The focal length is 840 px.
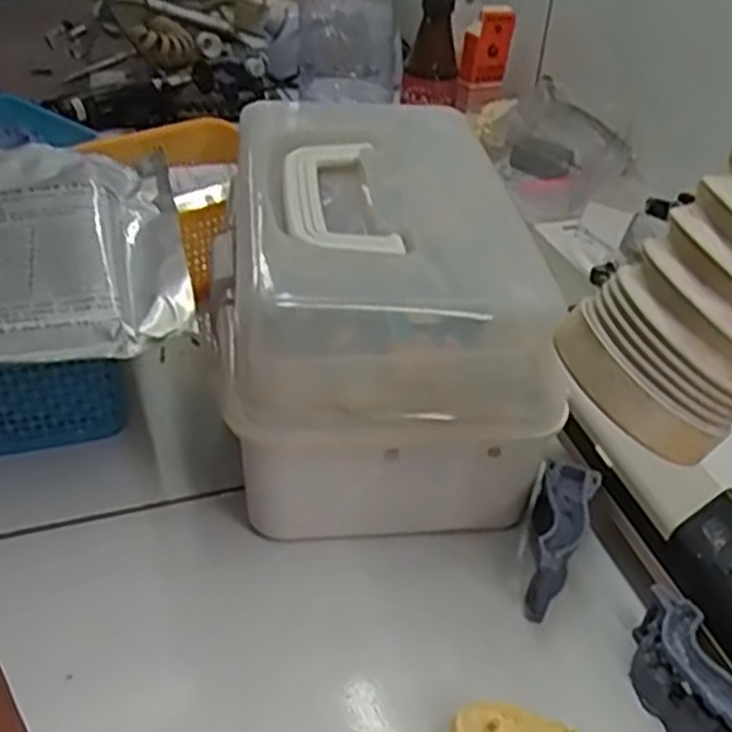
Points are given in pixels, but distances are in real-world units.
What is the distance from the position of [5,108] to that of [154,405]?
27.9 centimetres

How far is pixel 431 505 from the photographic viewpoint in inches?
15.49

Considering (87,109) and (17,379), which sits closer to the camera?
(17,379)

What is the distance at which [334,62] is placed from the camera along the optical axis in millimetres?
833

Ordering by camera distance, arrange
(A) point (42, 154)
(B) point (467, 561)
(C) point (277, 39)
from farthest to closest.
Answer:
1. (C) point (277, 39)
2. (A) point (42, 154)
3. (B) point (467, 561)

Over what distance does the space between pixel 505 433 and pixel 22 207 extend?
0.913ft

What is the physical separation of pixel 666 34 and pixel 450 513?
24.43 inches

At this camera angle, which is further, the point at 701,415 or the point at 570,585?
the point at 570,585

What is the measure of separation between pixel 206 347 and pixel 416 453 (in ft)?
0.65

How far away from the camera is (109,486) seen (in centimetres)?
41.4

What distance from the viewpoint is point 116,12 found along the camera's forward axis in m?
0.87

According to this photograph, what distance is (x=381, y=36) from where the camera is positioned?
77.0 cm

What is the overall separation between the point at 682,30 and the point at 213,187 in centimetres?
49.4

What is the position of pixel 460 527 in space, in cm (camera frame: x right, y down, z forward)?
(4.7, 8.0, 40.6)

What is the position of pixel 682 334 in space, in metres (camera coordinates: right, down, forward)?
(0.092, -0.009, 0.241)

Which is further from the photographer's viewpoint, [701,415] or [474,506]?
[474,506]

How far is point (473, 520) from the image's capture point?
404mm

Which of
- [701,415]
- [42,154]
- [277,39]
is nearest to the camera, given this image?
[701,415]

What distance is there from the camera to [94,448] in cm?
44.3

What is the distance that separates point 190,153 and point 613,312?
1.563 ft

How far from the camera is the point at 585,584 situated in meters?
0.39

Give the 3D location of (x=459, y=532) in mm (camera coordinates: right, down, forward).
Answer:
(46, 83, 407)

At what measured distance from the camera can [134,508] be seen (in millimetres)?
411
